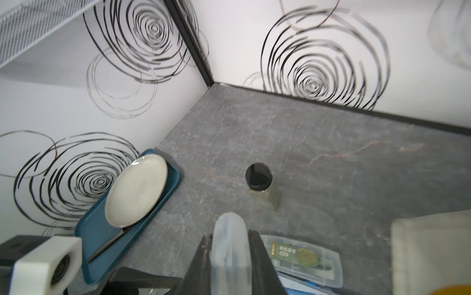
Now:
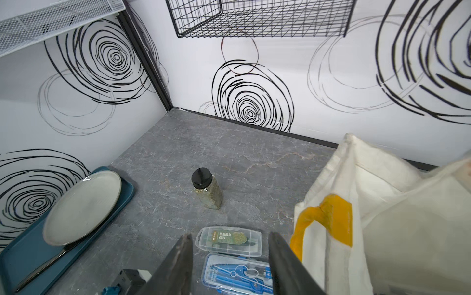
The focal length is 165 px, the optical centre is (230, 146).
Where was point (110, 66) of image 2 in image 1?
[149, 39]
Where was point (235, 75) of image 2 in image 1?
[296, 33]
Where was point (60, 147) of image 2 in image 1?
[112, 130]
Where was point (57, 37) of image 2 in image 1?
[94, 11]
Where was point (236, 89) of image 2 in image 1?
[296, 53]
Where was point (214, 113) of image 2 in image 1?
[262, 88]
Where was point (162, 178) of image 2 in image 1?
[207, 165]
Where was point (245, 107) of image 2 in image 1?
[306, 77]
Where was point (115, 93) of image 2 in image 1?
[155, 70]
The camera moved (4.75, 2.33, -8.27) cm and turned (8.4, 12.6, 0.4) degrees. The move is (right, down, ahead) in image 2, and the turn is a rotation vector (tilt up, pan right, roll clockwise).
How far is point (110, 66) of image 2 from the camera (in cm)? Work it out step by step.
In image 1: (149, 39)
Lens distortion: small, but non-square pixels can throw off triangulation
Depth by eye ≈ 58.2 cm
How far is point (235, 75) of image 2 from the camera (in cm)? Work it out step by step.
In image 1: (296, 33)
Lens distortion: small, but non-square pixels can throw off triangulation
Depth by eye ≈ 53.1 cm
